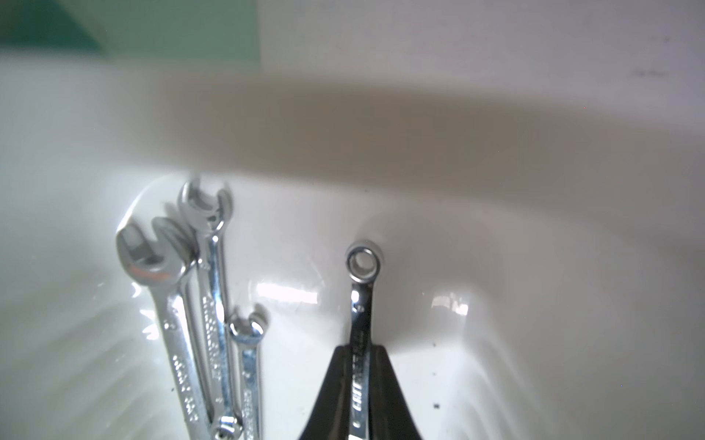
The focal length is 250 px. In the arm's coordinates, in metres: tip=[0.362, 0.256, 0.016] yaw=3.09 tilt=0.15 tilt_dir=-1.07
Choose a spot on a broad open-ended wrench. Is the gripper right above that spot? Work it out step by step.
Broad open-ended wrench: pixel (158, 263)
Where the gripper would land: (354, 357)
Error right in the picture ≈ -0.073 m
Error up in the picture ≈ 0.034 m
Picture right, in the arm's axes = (cos(yaw), sin(yaw)) = (cos(3.09), sin(3.09)) = (-0.999, 0.052)
Picture up, in the arm's axes = (-sin(yaw), cos(yaw)) = (-0.052, -0.999)
Move = error right · picture right + error up · picture up = -0.073 · (-0.999, 0.052) + 0.034 · (-0.052, -0.999) = (0.071, -0.038) m
New position = tip + move = (0.362, 0.256) + (0.071, -0.038) = (0.433, 0.218) m
Length of the move = √(0.071² + (-0.038)²) = 0.081 m
Lined up (within 0.02 m)? 0.081 ≥ 0.02, so no
